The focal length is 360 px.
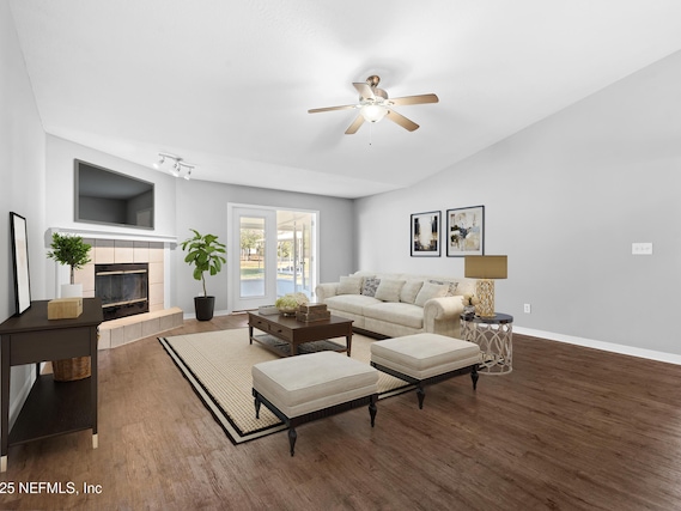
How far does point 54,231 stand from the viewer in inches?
175

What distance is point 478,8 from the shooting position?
289 centimetres

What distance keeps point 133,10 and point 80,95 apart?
1.36 metres

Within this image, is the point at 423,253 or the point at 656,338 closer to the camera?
the point at 656,338

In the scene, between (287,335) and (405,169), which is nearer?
(287,335)

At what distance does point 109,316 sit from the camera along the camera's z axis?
5141 mm

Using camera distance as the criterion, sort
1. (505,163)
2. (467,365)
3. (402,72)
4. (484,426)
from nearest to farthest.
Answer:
(484,426)
(467,365)
(402,72)
(505,163)

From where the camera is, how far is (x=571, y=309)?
15.1 ft

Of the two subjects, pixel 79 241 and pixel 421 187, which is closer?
pixel 79 241

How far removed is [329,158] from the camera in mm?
5491

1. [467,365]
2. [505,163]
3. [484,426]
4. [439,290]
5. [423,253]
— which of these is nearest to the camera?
[484,426]

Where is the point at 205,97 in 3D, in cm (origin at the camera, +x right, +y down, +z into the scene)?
(-136, -160, 370)

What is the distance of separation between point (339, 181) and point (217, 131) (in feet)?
8.73

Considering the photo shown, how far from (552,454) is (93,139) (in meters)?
5.57

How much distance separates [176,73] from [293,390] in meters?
2.95

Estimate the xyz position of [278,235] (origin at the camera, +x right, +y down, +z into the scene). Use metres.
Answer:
(-1.33, -0.44, 7.85)

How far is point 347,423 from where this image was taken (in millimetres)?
2527

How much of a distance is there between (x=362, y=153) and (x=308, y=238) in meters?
3.25

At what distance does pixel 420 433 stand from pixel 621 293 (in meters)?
3.46

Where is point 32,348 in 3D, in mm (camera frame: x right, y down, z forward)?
(-1687, 514, 2045)

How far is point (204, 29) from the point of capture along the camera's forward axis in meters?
2.83

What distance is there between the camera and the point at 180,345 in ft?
15.0

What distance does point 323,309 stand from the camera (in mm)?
4108
